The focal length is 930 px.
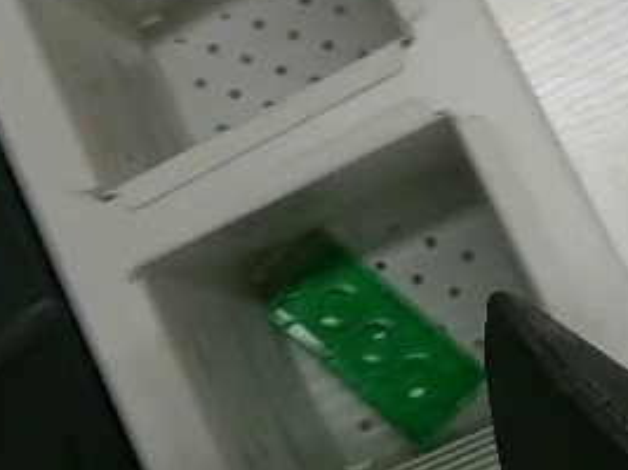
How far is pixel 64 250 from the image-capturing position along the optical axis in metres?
0.202

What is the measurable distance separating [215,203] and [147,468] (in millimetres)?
58

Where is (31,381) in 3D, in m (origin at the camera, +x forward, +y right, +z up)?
(0.127, -0.039, -0.020)

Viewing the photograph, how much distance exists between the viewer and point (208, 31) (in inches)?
12.17

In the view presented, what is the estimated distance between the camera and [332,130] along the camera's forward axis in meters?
0.191

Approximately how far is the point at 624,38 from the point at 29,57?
0.197 meters

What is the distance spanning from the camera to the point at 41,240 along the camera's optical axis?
0.207m

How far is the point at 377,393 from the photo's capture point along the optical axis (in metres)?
0.285

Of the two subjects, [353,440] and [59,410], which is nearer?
[59,410]

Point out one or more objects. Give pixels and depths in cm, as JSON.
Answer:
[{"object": "white container", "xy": [259, 179], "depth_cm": 19.4}, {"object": "green lego", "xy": [375, 334], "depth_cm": 28.6}]

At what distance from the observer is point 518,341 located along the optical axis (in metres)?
0.125

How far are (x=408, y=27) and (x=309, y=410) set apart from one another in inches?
5.38

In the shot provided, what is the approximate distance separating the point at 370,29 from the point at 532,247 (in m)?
0.135

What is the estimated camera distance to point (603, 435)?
9.0 cm

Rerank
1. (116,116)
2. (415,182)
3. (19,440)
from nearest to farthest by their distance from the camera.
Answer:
(19,440) < (116,116) < (415,182)

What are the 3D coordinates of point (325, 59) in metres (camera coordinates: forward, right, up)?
(0.301, 0.004, 0.057)

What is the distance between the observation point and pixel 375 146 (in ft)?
0.623

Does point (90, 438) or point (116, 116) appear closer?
point (90, 438)
